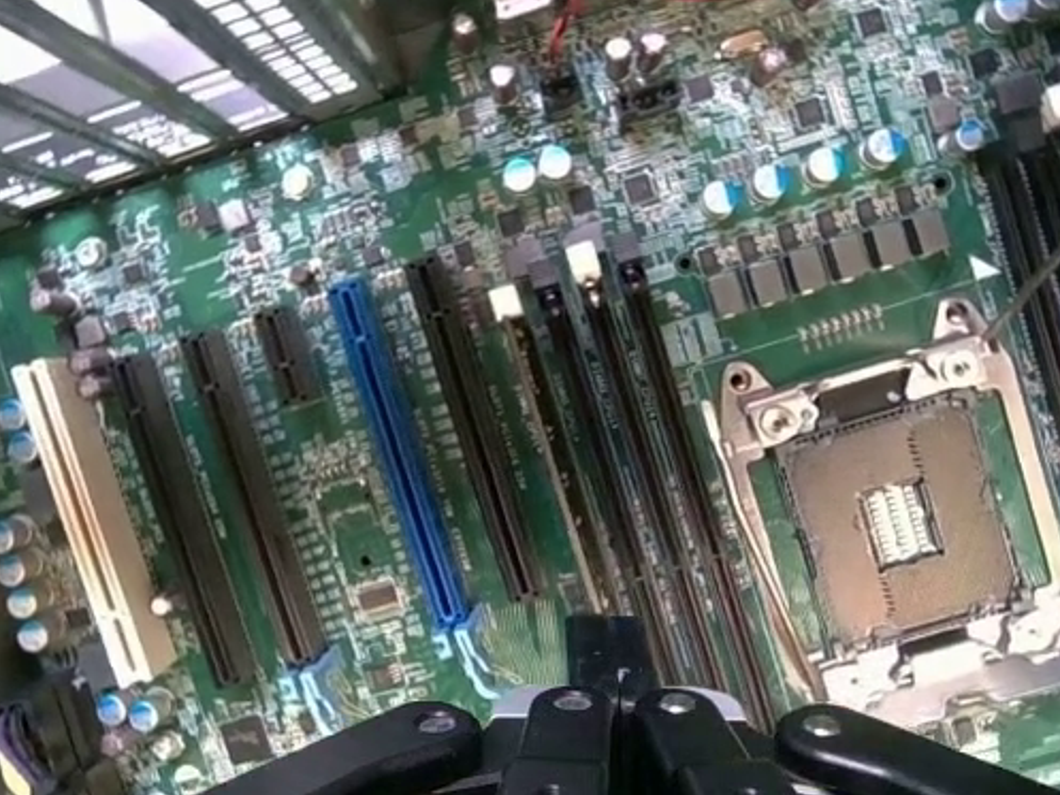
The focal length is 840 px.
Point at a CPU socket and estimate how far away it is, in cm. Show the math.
Pixel: (898, 514)
Endpoints: (855, 369), (950, 701)
Size in the image = sqrt((950 - 855)^2 + (701 - 369)^2) = 345 px
Real size: about 8.5 cm
Depth = focal length * real size / size in the image = 840 * 8.5 / 345 = 20.7 cm
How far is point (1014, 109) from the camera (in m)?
0.200
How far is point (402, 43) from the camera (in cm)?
21.4
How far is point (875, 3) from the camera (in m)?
0.207
